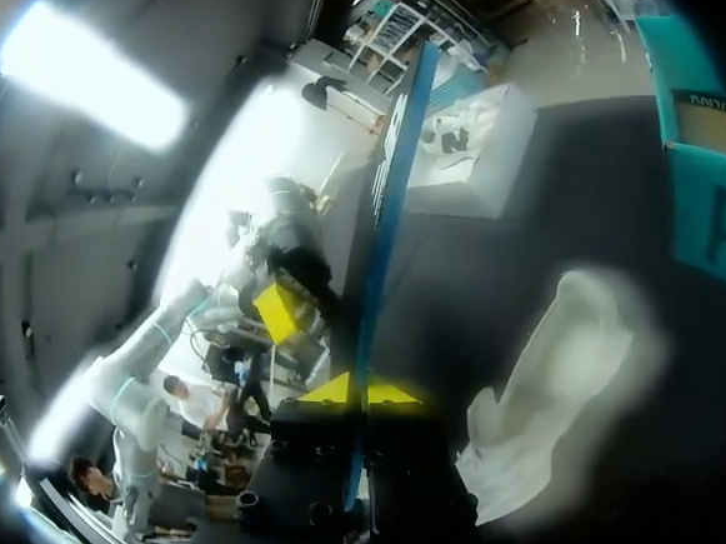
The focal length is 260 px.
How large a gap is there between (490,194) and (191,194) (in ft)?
15.13

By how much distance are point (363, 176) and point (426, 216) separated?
3.041 ft

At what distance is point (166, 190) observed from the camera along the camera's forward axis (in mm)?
3267

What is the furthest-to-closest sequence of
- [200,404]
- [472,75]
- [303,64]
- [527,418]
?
[303,64]
[200,404]
[472,75]
[527,418]

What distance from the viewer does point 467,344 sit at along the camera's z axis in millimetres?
363

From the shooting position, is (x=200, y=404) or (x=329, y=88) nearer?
(x=200, y=404)

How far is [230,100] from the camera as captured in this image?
11.419 feet

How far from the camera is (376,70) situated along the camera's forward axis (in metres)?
3.56

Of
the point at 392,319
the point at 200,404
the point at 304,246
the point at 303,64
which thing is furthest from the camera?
the point at 303,64

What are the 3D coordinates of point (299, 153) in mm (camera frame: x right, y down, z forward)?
(-1110, -2079, 4200)

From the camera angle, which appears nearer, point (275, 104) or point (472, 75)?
point (472, 75)

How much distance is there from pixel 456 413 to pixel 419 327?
193 mm

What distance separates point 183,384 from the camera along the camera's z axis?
200.9cm

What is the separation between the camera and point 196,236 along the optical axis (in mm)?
3747

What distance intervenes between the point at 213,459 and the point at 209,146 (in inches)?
207.83

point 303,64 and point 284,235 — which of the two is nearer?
point 284,235

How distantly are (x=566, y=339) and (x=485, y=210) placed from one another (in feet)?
0.98

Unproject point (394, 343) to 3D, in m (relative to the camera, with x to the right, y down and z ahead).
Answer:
(0.064, 0.145, 0.525)

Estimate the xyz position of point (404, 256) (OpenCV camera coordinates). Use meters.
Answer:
(0.102, -0.037, 0.652)

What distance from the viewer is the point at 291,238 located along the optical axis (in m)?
0.29

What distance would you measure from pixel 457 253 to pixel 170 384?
2.75 meters

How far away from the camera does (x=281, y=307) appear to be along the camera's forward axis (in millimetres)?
180

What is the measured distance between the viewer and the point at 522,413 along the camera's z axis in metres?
0.17
